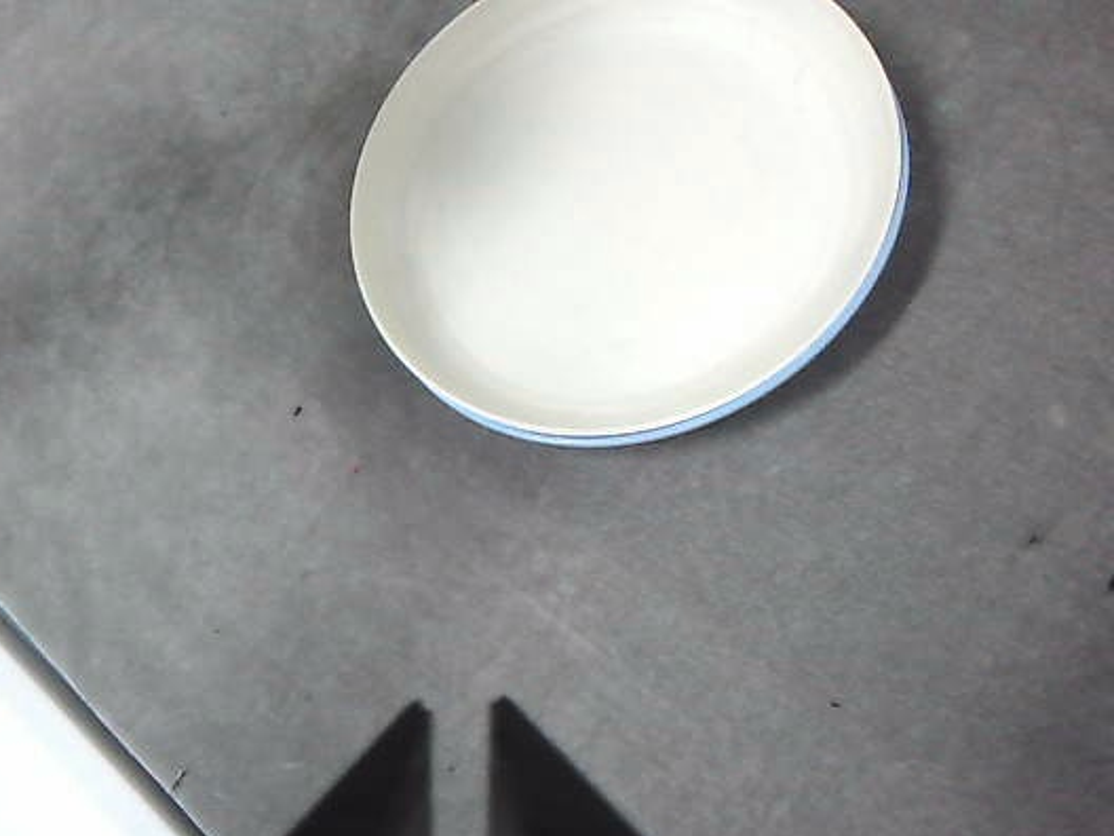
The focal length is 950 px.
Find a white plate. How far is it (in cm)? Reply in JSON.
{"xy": [634, 207], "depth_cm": 37.6}
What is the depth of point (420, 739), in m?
0.108
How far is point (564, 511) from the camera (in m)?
0.354
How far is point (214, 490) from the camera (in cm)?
41.5
